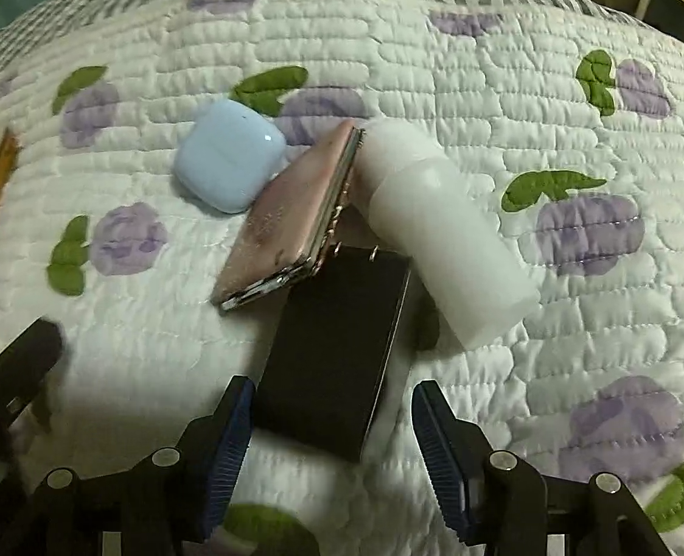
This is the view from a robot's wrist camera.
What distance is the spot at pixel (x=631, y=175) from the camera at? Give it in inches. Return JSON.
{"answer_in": 5}
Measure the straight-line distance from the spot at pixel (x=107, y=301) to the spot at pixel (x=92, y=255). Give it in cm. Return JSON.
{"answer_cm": 3}
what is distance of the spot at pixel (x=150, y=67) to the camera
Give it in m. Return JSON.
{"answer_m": 0.17}
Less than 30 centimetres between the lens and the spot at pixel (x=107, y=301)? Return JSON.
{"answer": true}
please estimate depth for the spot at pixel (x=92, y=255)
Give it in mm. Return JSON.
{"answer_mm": 160}
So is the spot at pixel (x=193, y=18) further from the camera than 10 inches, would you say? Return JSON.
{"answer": false}
